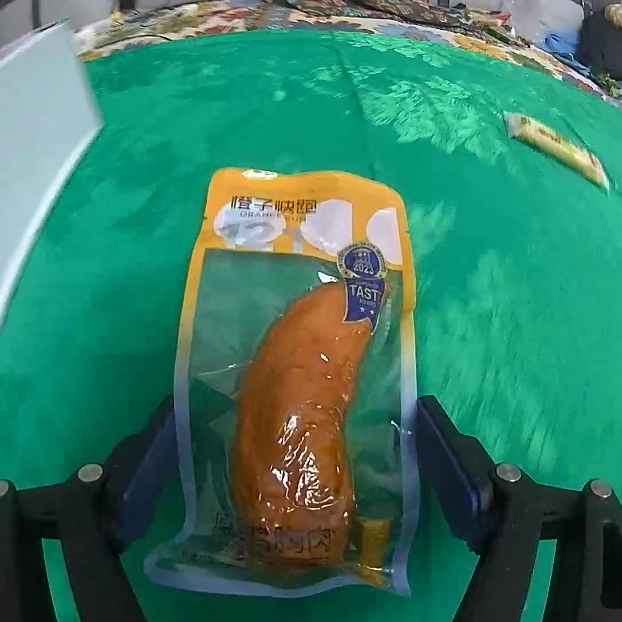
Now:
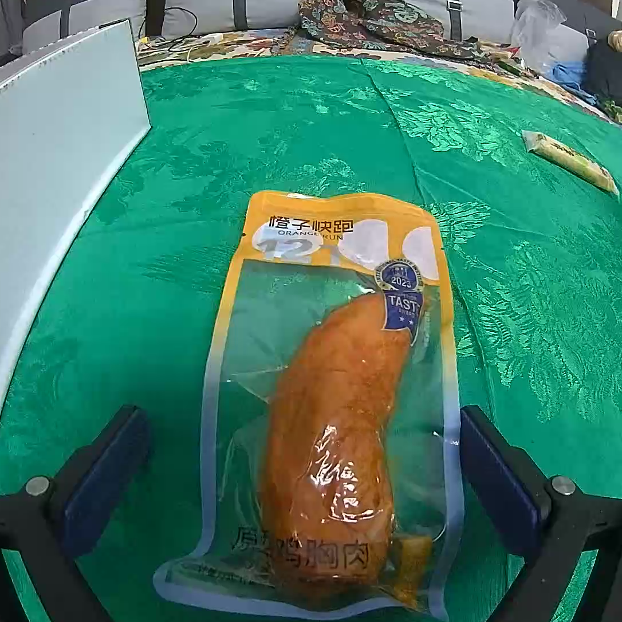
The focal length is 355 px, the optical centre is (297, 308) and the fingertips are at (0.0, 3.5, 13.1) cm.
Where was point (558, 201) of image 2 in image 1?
[538, 195]
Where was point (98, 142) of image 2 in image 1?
[50, 140]
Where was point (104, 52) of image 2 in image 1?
[47, 56]
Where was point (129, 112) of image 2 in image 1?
[76, 113]
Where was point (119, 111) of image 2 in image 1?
[65, 112]
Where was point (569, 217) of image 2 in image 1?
[549, 210]
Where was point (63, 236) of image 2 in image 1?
[26, 234]
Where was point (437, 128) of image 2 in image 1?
[407, 113]
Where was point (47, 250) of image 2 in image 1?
[12, 250]
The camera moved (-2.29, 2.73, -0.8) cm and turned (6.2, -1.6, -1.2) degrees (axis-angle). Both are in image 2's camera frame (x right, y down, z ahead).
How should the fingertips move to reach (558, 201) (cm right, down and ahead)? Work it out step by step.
In image 1: (538, 195)
Lens distortion: too large to triangulate
Depth ≈ 19.4 cm
Right of the camera ≈ 18.6 cm
Down from the camera ≈ -7.6 cm
From the fingertips = (right, down, depth) - fingertips = (18.6, -7.6, 19.4) - (0.0, 3.5, 13.1) = (18.6, -11.1, 6.3) cm
Between the fingers? no
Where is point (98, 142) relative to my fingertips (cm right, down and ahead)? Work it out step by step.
In image 1: (50, 140)
Lens distortion: too large to triangulate
Depth ≈ 17.9 cm
Right of the camera ≈ -12.5 cm
Down from the camera ≈ -10.4 cm
From the fingertips = (right, down, depth) - fingertips = (-12.5, -10.4, 17.9) - (0.0, 3.5, 13.1) = (-12.5, -13.9, 4.8) cm
Between the fingers? no
